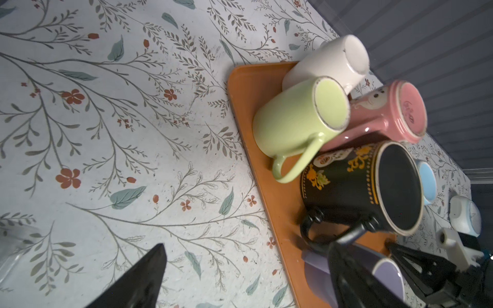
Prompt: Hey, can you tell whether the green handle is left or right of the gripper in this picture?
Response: right

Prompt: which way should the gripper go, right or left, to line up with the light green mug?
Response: right

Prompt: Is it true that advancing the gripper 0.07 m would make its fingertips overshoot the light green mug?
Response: no

